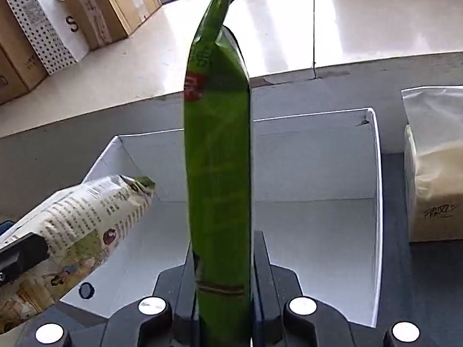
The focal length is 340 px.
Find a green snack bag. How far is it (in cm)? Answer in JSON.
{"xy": [216, 82], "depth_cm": 6.1}
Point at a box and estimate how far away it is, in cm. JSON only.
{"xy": [113, 1], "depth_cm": 67.0}
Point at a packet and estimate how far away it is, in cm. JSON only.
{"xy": [86, 220], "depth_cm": 20.4}
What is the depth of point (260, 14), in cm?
51.6
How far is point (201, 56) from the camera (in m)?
0.060
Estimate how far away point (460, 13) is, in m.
0.319
